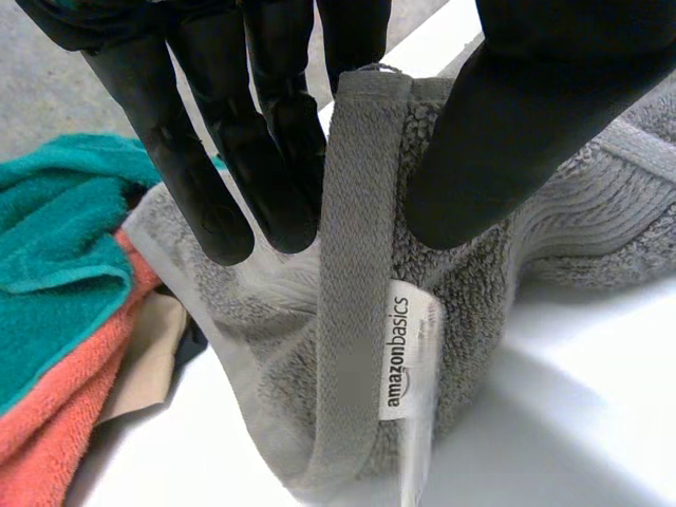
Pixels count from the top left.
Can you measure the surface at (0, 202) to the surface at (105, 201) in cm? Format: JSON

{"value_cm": 9.1}

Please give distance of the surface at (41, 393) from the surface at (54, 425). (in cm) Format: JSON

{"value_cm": 2.0}

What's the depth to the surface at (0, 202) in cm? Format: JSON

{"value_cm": 31.4}

